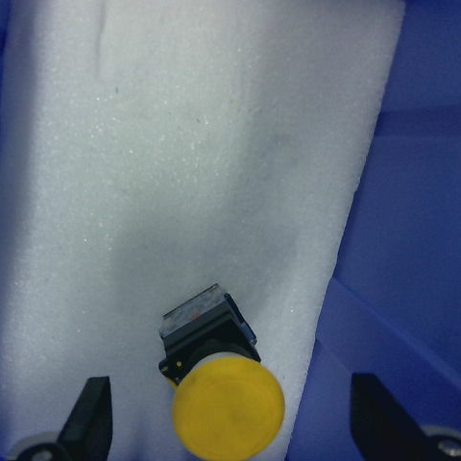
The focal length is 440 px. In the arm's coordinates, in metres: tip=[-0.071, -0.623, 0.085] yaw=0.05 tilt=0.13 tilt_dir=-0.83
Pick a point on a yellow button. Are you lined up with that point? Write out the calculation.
Yellow button: at (228, 408)
Going straight down, the gripper lands at: (228, 391)
Gap right in the picture ≈ -0.002 m
Gap up in the picture ≈ 0.001 m
Picture right, in the arm's axes = (cos(yaw), sin(yaw)) = (cos(0.05), sin(0.05)) = (0.999, 0.050)
Picture up, in the arm's axes = (-sin(yaw), cos(yaw)) = (-0.050, 0.999)
Move = gap right × picture right + gap up × picture up = -0.002 × (0.999, 0.050) + 0.001 × (-0.050, 0.999) = (-0.002, 0.001) m
Goal = tip + move = (-0.071, -0.623) + (-0.002, 0.001) = (-0.073, -0.622) m
Distance to move = √((-0.002)² + 0.001²) = 0.002 m
Lined up (within 0.02 m)? 0.002 < 0.02, so yes
